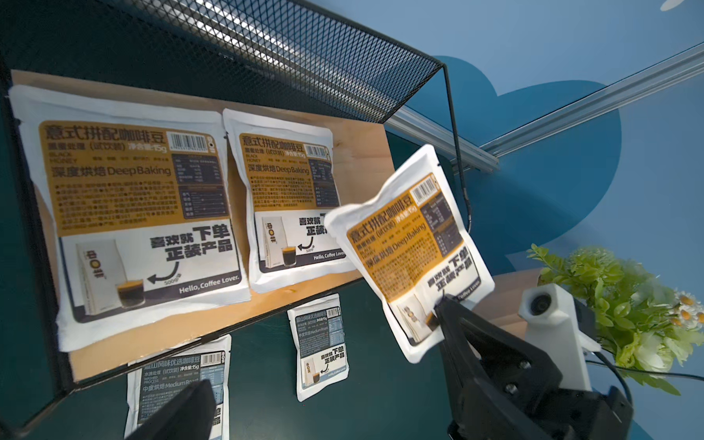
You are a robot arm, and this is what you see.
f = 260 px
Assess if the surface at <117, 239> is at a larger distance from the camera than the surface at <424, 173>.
No
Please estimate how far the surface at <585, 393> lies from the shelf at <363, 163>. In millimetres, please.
228 mm
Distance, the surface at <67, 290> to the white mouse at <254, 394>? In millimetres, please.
I'd need a view that shows the white mouse, and this one doesn't.
